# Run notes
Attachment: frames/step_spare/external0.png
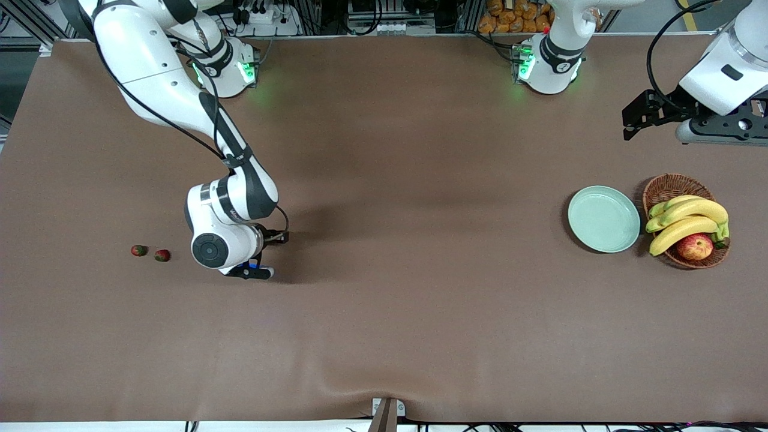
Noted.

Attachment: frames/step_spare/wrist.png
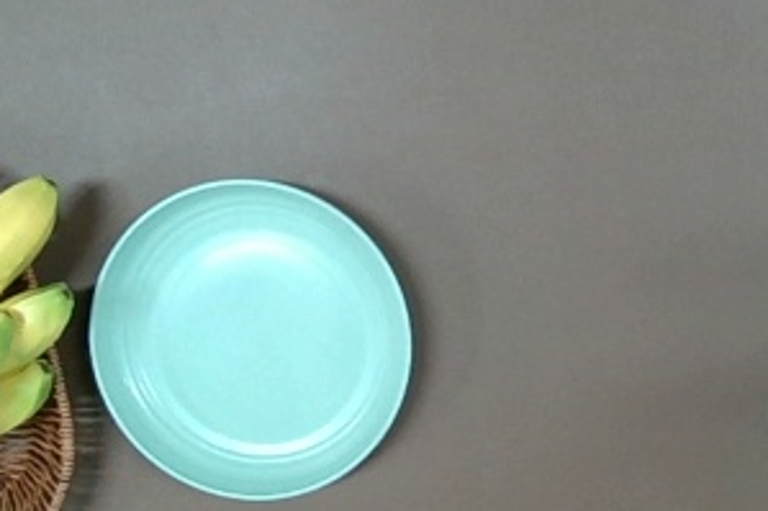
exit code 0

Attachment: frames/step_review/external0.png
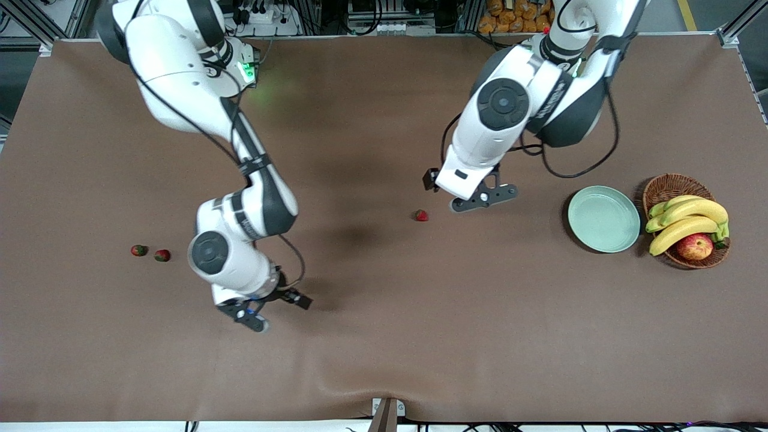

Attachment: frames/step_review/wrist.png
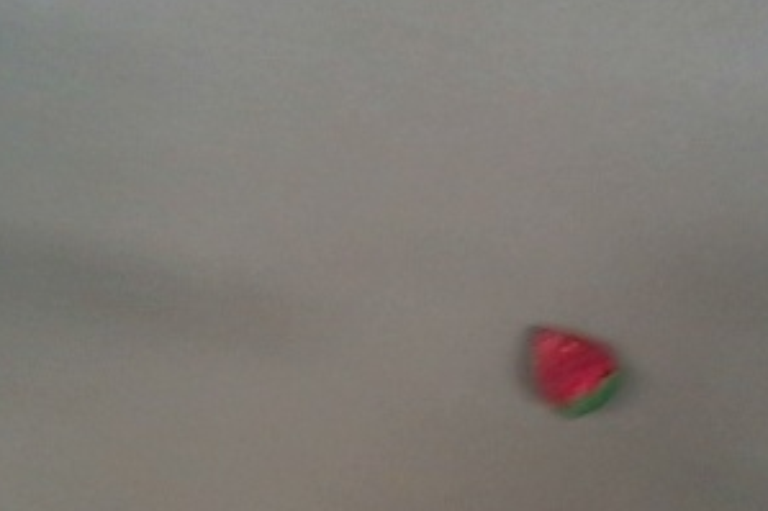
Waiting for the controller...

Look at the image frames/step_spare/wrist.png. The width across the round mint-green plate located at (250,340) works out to twenty centimetres.
